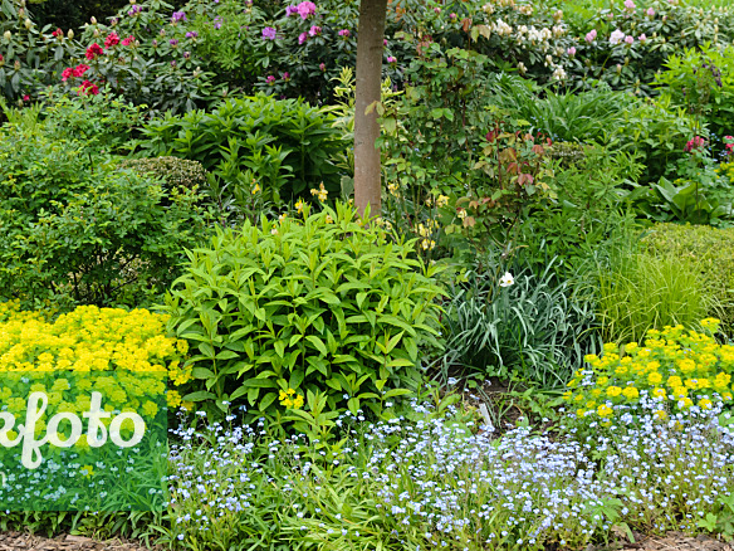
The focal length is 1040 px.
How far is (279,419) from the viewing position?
4.14 m

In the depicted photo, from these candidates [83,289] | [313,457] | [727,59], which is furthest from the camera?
[727,59]

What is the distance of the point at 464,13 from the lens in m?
8.25

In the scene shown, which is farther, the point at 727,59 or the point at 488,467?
the point at 727,59

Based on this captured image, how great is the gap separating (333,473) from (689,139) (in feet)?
12.9

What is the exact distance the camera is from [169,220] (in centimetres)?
487

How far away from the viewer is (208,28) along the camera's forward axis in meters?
8.05

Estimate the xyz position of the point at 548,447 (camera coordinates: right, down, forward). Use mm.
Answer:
(721, 683, 4218)

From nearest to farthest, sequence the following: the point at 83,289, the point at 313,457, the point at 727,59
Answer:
the point at 313,457
the point at 83,289
the point at 727,59

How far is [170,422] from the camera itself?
433cm

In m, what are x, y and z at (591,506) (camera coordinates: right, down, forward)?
(0.79, 0.81, 3.74)

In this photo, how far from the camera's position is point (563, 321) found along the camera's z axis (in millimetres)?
5144

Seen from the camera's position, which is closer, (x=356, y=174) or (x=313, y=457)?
(x=313, y=457)

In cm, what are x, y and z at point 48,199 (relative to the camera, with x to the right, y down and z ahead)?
(-145, -35, 468)

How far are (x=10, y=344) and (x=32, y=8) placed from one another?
7615 millimetres

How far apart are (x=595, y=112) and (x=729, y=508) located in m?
4.02

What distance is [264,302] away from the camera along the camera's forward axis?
4.22 meters

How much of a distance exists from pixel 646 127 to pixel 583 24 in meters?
2.82

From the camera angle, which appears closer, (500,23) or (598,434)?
(598,434)

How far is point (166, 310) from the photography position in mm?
4507

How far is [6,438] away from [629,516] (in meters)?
2.29

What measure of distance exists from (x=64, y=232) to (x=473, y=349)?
1970 mm

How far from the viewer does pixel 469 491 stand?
3757 millimetres
